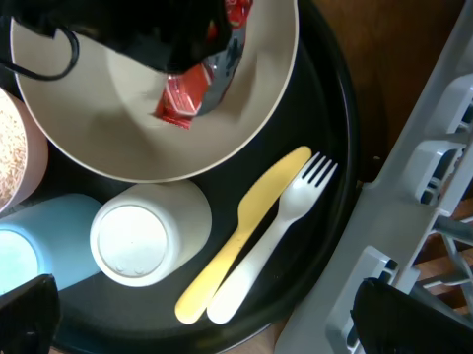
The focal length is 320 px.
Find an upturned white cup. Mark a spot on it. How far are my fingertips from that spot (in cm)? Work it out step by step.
Where the fingertips would meet: at (206, 293), depth ≈ 9.5 cm
Upturned white cup: at (131, 241), depth ≈ 19.1 cm
Forward = object depth - fingertip depth = 19.1 - 9.5 = 9.6 cm
Right of the fingertips ≈ -4.5 cm
Down from the fingertips ≈ 0.4 cm
Total distance = √(forward² + right² + down²) = √(9.6² + (-4.5)² + 0.4²) = 10.6 cm
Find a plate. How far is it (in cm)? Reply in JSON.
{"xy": [112, 138], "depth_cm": 26.5}
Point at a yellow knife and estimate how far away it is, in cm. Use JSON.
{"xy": [238, 236], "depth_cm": 26.2}
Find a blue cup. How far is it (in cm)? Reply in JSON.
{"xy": [7, 261], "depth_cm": 20.2}
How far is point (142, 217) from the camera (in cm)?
18.9
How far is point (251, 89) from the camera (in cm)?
24.4
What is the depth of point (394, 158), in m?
0.215
